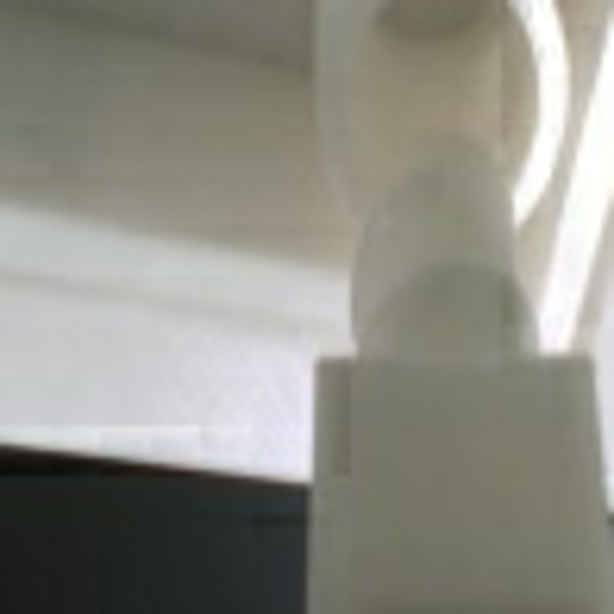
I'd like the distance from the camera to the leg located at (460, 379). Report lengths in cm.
around 8.6 centimeters
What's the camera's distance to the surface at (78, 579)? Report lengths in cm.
around 21.8 centimeters
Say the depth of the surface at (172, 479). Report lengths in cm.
around 20.4 centimeters
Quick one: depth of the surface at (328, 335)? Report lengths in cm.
around 14.7 centimeters
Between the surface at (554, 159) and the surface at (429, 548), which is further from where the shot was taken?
the surface at (554, 159)
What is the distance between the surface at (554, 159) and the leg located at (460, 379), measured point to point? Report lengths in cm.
around 5.3 centimeters
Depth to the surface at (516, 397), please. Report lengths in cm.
around 8.4 centimeters
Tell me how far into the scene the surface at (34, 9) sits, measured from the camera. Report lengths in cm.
around 15.4 centimeters
